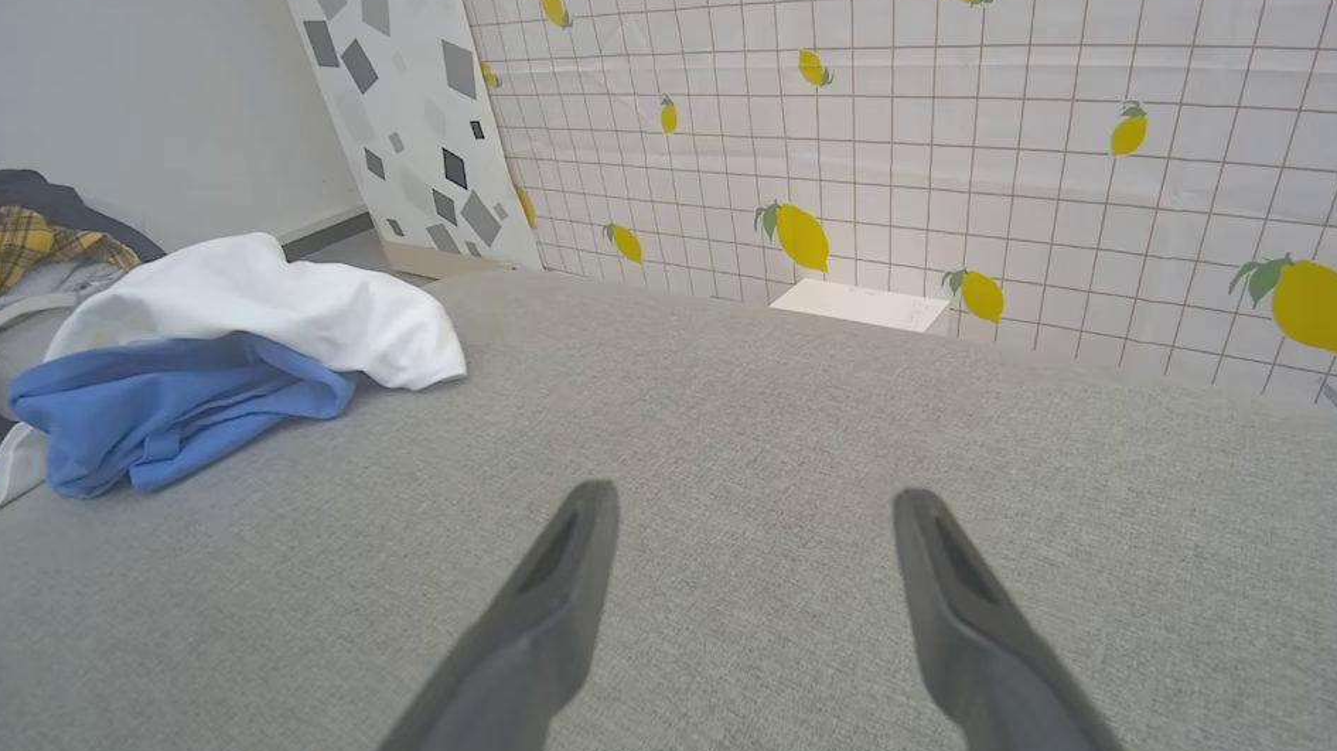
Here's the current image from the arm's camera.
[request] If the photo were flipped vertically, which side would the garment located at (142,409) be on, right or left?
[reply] left
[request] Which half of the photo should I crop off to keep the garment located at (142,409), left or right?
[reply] right
